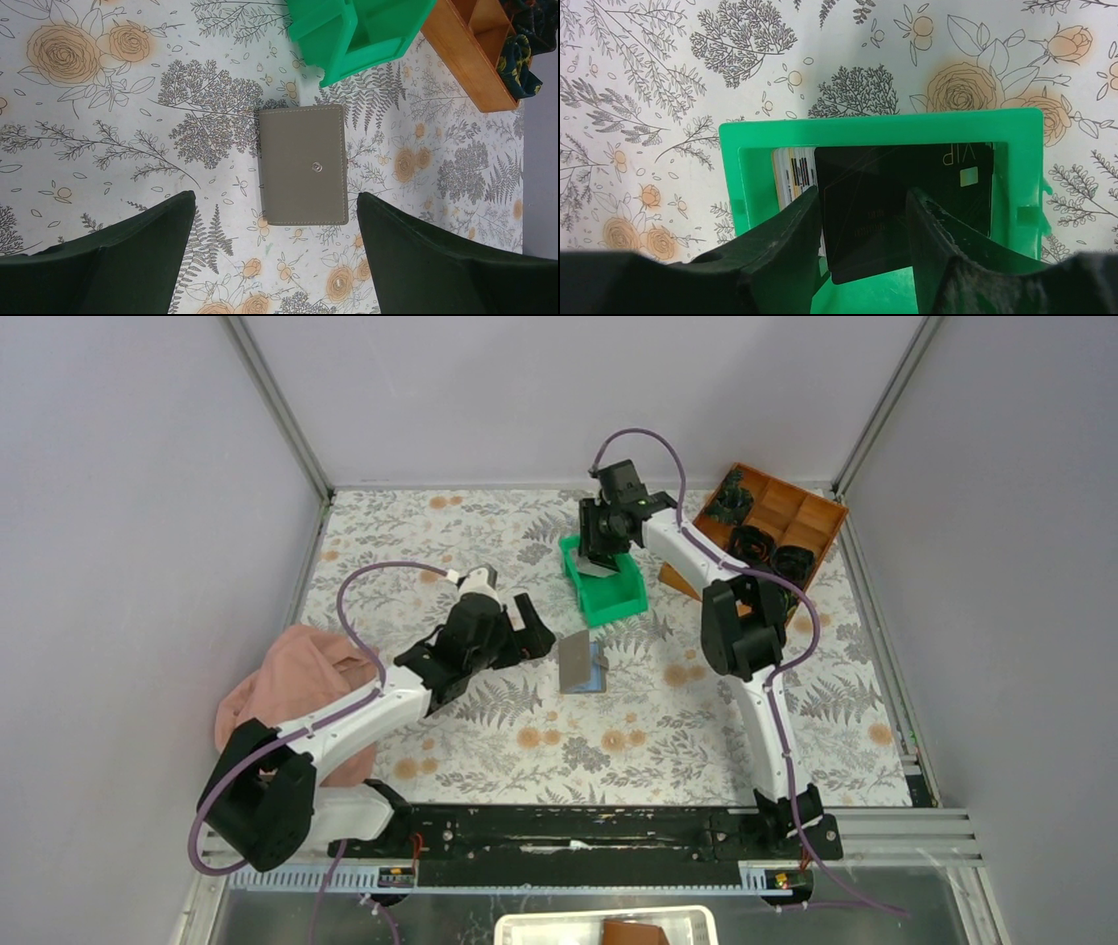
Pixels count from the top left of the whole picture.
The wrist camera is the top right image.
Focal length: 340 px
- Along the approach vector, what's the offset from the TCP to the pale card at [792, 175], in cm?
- around 0.8cm
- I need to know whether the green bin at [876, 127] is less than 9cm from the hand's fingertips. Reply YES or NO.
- YES
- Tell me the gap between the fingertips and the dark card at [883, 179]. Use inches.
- around 0.4in
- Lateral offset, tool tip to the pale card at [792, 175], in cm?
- left: 3.2cm
